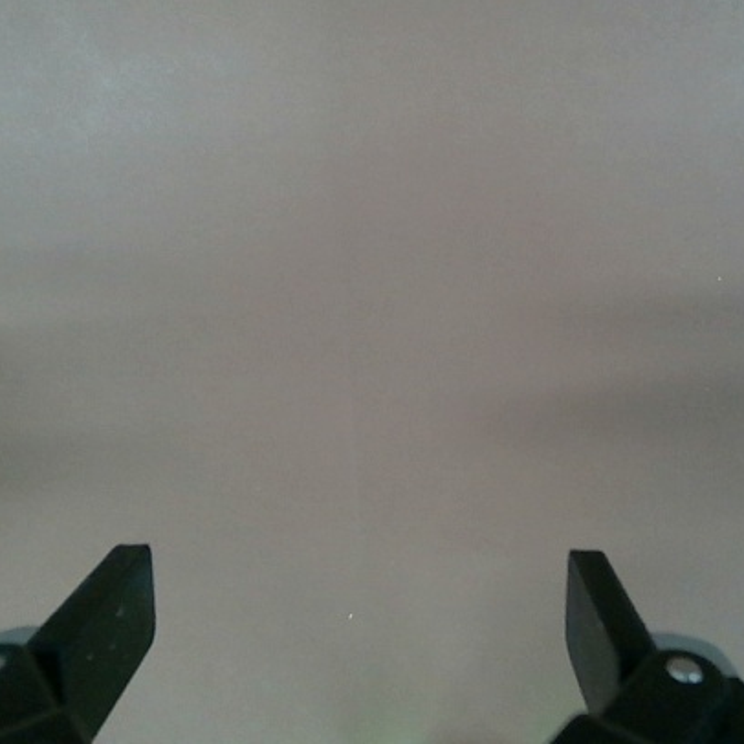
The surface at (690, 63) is 0.0 cm above the table.
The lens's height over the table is 55.5 cm.
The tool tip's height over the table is 40.6 cm.
